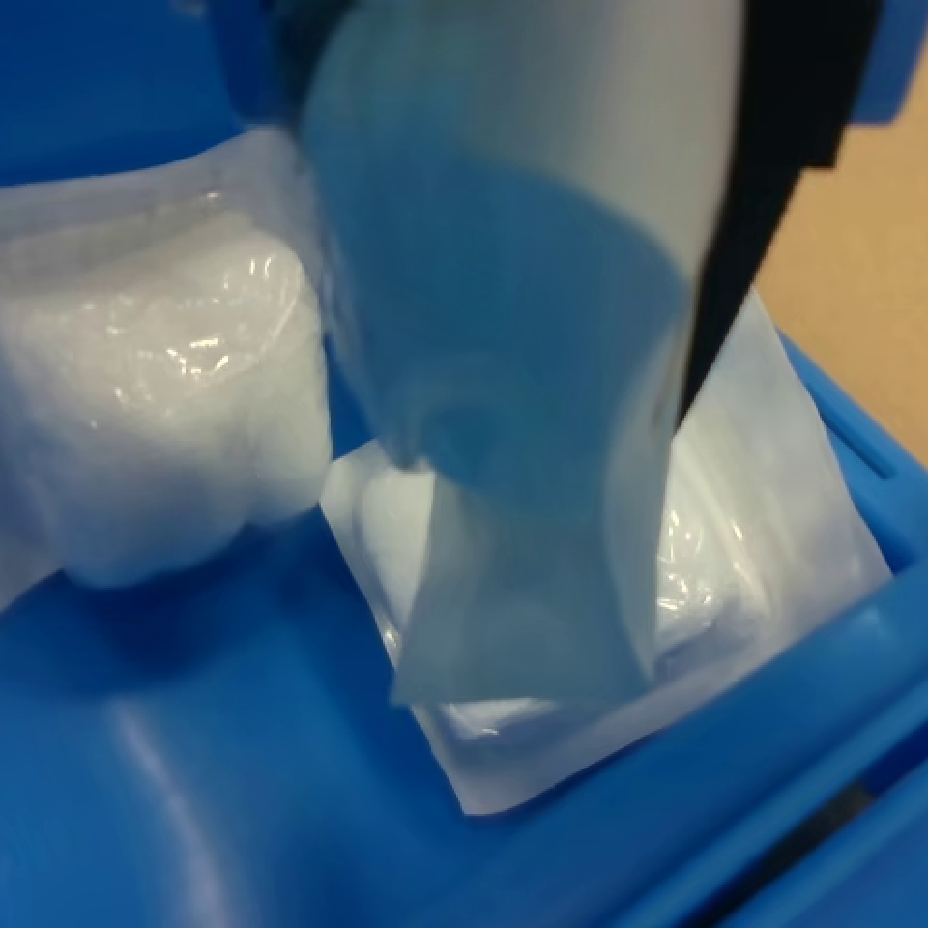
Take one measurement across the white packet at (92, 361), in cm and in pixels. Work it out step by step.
Physical span ≈ 6.2 cm
Edges: (58, 181), (134, 580)
Span in the image = √((134 - 58)² + (580 - 181)²) = 406 px
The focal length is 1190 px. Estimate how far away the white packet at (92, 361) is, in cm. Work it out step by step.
Distance from the camera = focal length × physical span / span in the image = 1190 × 6.2 / 406 = 18.2 cm
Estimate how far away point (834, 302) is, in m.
0.290
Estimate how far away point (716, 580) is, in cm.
18.3
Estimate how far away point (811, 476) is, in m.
0.188
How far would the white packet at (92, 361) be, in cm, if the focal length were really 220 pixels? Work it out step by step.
Distance from the camera = focal length × physical span / span in the image = 220 × 6.2 / 406 = 3.4 cm
